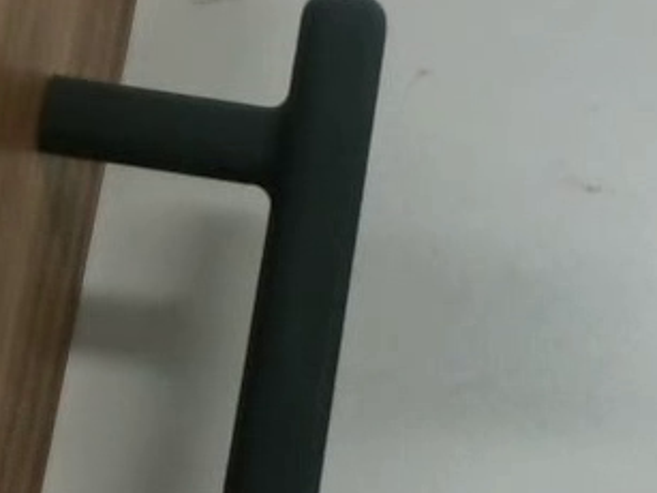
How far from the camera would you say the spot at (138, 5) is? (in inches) 12.2
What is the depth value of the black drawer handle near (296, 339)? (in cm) 21.2
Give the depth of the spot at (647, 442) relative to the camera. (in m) 0.278
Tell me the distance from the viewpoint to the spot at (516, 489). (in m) 0.275
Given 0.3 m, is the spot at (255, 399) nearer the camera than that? yes
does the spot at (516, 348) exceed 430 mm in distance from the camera no
